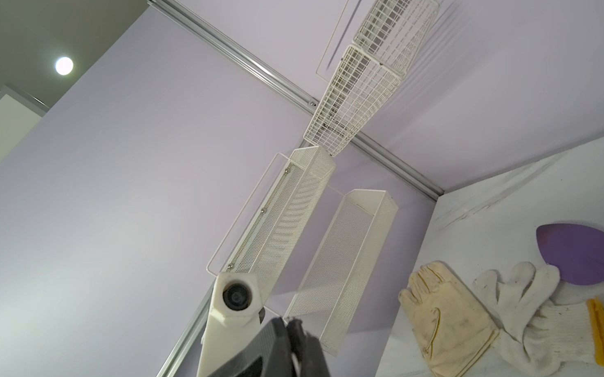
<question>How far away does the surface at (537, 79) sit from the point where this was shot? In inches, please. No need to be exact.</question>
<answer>Approx. 18 inches</answer>
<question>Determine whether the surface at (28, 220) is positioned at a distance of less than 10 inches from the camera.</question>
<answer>No</answer>
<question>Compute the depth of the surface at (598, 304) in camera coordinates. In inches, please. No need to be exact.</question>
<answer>Approx. 13 inches</answer>
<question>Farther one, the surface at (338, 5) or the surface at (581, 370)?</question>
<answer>The surface at (338, 5)</answer>
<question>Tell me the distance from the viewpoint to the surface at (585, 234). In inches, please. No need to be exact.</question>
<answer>Approx. 15 inches</answer>
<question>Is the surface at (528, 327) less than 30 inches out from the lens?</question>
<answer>Yes</answer>
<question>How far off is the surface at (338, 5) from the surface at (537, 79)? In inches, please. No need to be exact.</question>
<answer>Approx. 14 inches</answer>
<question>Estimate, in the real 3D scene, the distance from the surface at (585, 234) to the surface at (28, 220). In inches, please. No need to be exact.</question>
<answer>Approx. 38 inches</answer>
